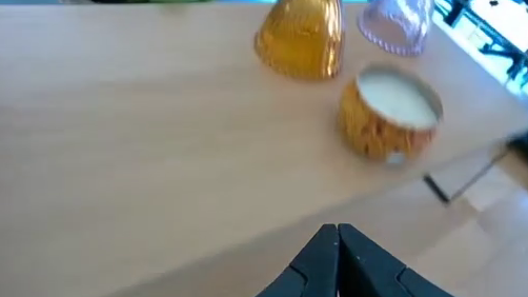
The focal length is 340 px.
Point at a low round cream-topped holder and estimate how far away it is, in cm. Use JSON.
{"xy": [387, 138], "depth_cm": 19.1}
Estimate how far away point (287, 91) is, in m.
0.231
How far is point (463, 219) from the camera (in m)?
0.414
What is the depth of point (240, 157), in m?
0.186
